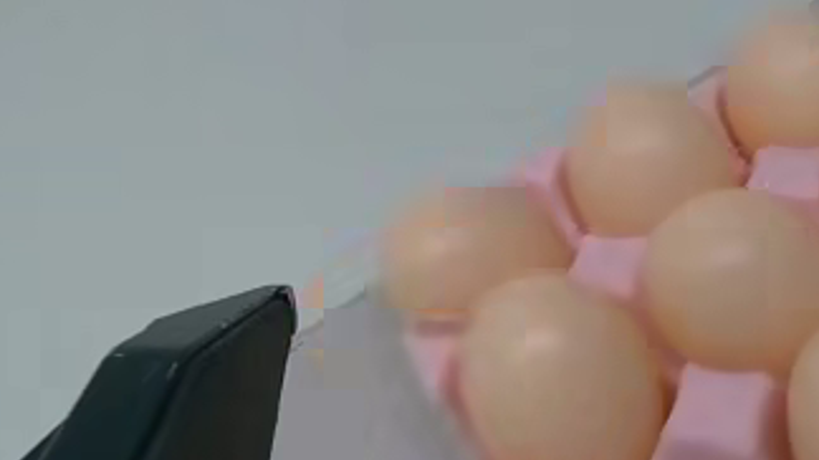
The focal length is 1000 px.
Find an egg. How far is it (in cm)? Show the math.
Position in the image: (562, 393)
Edge pixels: (458, 386), (663, 386)
Apparent span = 663 - 458 = 205 px
Physical span: about 4.0 cm
Distance = focal length * physical span / apparent span = 1000 * 4.0 / 205 = 19.5 cm
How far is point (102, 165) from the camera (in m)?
0.35
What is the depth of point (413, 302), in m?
0.22
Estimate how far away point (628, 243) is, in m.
0.22
